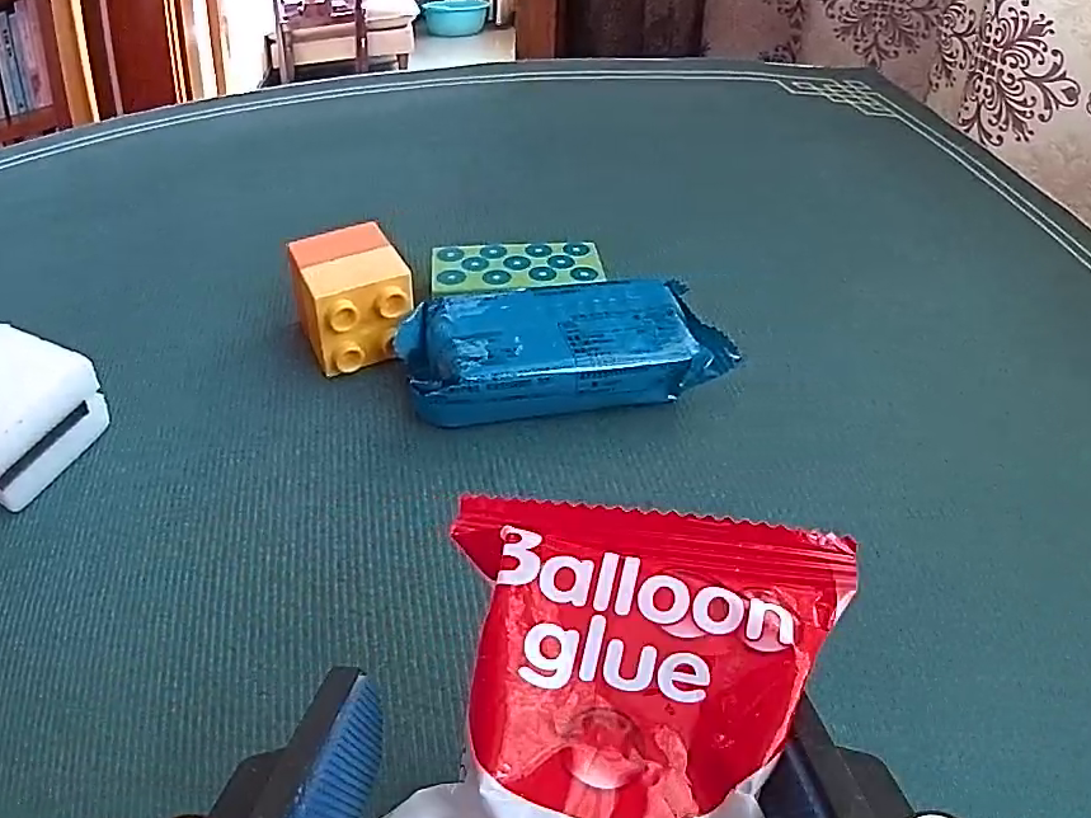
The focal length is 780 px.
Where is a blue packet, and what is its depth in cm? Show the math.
Location: (508, 356)
Edges: (406, 367), (717, 330)
Apparent size = sqrt((717 - 406)**2 + (367 - 330)**2) = 313 px
Actual size ~ 9.6 cm
Depth = focal length * actual size / apparent size = 780 * 9.6 / 313 = 23.9 cm
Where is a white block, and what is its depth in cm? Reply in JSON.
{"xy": [14, 407], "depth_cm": 18.7}
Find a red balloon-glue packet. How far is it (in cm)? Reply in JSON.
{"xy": [649, 648], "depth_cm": 10.6}
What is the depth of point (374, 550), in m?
0.197
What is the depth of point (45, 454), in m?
0.197
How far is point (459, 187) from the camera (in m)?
0.340
